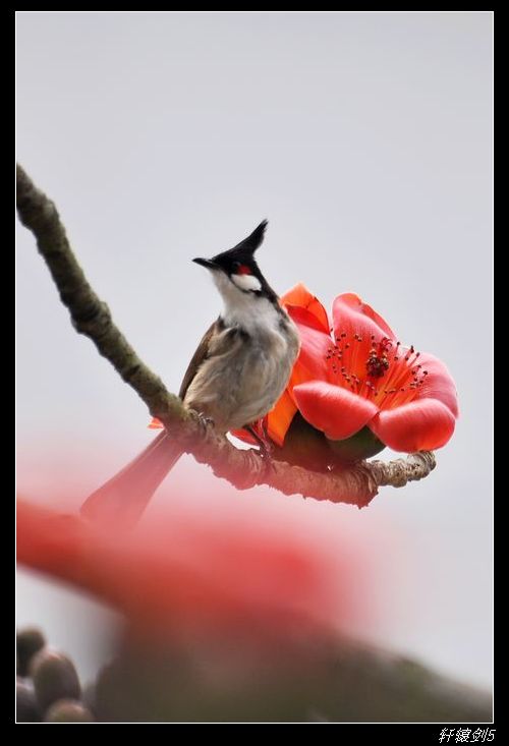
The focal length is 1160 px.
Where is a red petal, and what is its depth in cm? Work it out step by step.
Position in the image: (414, 425)
Opposite edges: (372, 429), (454, 421)
Size in the image = √((454 − 372)² + (429 − 421)²) = 82 px
Real size ≈ 3.8 cm
Distance = focal length × real size / size in the image = 1160 × 3.8 / 82 = 53.8 cm
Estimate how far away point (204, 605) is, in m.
0.313
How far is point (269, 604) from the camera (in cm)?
32.2
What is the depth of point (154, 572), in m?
0.318
